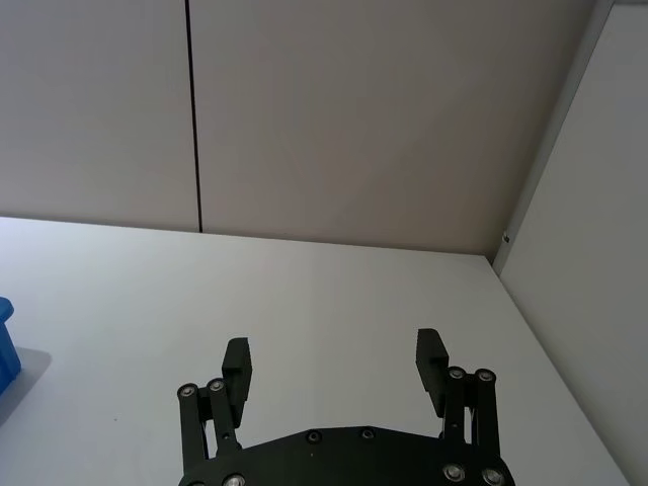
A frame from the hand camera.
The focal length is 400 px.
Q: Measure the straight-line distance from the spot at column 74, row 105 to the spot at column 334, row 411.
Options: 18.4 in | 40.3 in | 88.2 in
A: 18.4 in
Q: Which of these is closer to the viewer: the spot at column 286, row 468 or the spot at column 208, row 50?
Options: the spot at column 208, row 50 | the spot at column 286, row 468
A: the spot at column 286, row 468
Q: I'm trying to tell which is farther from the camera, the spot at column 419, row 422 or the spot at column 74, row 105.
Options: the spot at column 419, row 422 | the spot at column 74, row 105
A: the spot at column 74, row 105
